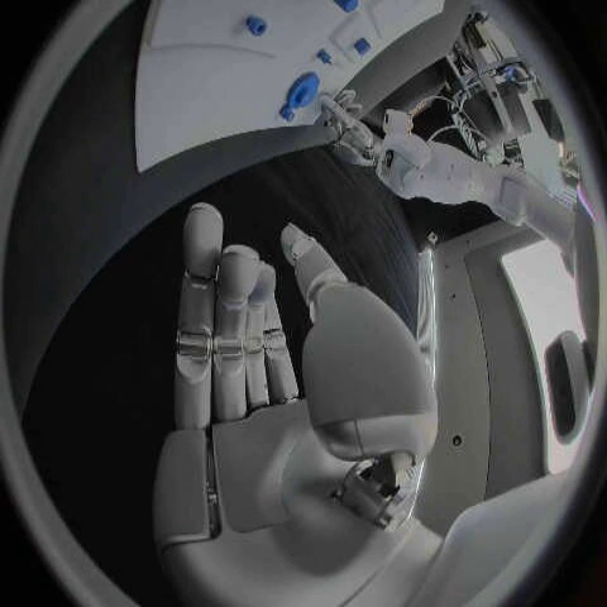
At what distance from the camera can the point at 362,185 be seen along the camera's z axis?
1.526 meters

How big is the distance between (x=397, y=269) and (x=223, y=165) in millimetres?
2143

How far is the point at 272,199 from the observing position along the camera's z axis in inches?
31.78

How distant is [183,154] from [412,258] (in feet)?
10.681

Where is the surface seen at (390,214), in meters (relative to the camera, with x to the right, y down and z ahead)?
(1.225, -0.951, 1.972)

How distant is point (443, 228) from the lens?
2.412 meters

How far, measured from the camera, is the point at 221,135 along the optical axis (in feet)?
0.567

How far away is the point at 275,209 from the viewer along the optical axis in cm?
81.3

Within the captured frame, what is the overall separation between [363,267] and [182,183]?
4.381 ft

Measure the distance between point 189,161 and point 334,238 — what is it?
1037 millimetres

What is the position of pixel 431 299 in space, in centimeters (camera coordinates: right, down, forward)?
(216.1, -5.1, 226.3)

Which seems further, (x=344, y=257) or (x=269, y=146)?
(x=344, y=257)

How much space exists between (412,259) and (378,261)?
1603 millimetres

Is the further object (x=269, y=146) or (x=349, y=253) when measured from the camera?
(x=349, y=253)

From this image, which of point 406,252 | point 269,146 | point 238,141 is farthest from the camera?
point 406,252

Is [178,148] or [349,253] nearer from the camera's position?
[178,148]

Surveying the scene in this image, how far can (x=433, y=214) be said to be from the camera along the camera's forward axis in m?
2.382

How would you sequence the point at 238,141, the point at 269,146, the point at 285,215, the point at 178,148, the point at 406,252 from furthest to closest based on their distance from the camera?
the point at 406,252
the point at 285,215
the point at 269,146
the point at 238,141
the point at 178,148

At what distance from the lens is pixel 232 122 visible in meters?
0.163

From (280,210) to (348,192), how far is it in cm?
79.7

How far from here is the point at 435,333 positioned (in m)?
1.977

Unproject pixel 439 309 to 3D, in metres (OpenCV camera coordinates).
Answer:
(2.159, 0.076, 2.082)

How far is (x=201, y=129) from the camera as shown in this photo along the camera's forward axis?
136mm
